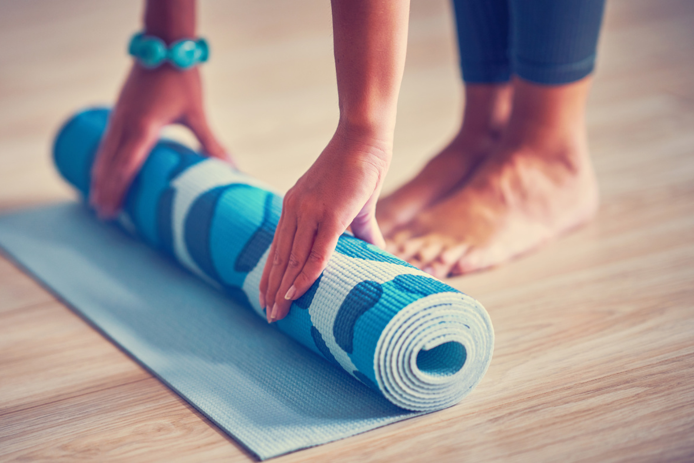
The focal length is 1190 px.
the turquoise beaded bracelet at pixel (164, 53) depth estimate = 1.3 m
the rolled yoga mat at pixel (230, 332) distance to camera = 1.1 m
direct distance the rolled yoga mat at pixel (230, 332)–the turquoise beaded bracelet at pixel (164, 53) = 0.3 m
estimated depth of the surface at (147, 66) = 1.3 m
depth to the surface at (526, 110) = 1.2 m
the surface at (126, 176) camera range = 1.2 m
